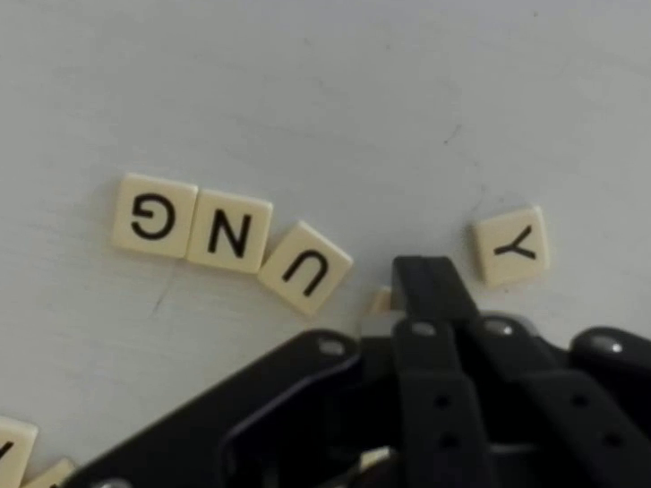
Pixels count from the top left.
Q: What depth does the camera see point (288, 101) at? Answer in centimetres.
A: Somewhere near 16.2 cm.
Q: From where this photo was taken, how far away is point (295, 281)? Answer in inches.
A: Roughly 6.7 in from the viewpoint.
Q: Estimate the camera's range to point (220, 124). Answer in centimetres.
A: Estimated at 16.0 cm.
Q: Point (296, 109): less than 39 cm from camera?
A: Yes.
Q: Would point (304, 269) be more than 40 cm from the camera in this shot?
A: No.
